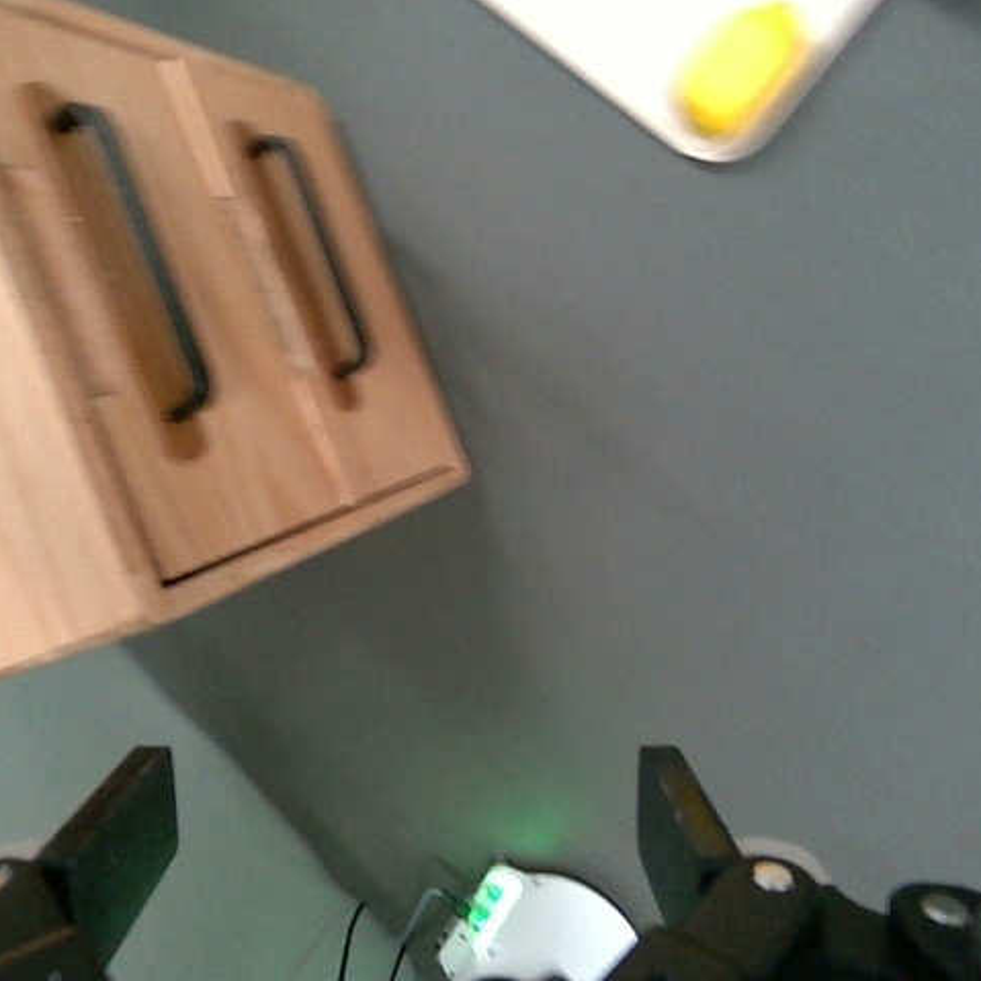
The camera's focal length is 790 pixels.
Operator: Could you tell me the side and height adjustment to line the gripper up with the handle at (72, 115)?
1. left 0.179 metres, then up 0.209 metres 2. right 0.179 metres, then down 0.209 metres 3. right 0.179 metres, then up 0.209 metres 4. left 0.179 metres, then down 0.209 metres
Robot: 1
Operator: Distance from the jaw tips to the handle at (72, 115) along the approach axis?
1. 0.549 metres 2. 0.264 metres 3. 1.140 metres
Robot: 2
